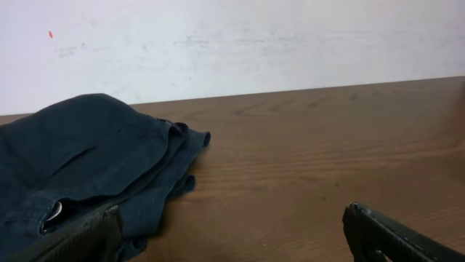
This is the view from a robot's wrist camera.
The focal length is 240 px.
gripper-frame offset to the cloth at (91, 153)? left by 18.2 centimeters / down by 8.5 centimeters / forward by 18.5 centimeters
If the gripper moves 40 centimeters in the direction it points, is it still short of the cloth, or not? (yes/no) no
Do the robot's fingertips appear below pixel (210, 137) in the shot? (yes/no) yes
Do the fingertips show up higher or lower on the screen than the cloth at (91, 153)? lower
